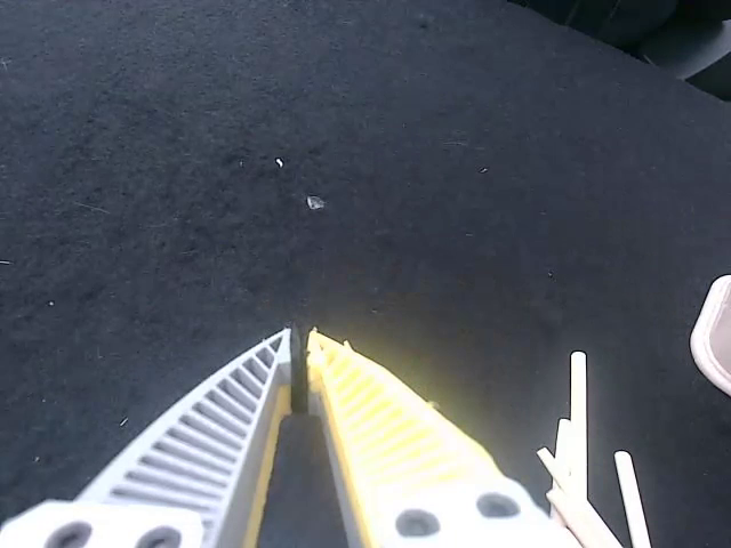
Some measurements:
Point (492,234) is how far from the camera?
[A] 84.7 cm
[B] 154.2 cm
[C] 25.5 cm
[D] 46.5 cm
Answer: [C]
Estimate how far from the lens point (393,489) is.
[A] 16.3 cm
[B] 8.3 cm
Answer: [B]
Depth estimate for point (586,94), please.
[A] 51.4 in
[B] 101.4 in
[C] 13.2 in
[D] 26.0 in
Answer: [C]
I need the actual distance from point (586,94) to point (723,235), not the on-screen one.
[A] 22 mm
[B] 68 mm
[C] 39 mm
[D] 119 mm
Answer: [D]
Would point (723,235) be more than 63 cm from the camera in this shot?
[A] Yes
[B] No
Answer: [B]
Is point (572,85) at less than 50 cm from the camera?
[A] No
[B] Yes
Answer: [B]
